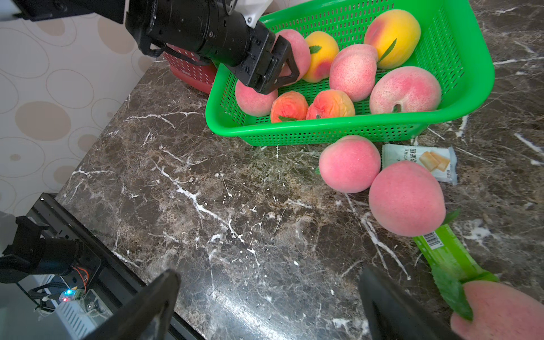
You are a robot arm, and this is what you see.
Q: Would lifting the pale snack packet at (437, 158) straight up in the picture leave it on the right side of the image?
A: yes
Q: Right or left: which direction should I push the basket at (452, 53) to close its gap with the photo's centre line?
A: left
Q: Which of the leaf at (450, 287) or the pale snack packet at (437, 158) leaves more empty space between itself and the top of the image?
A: the leaf
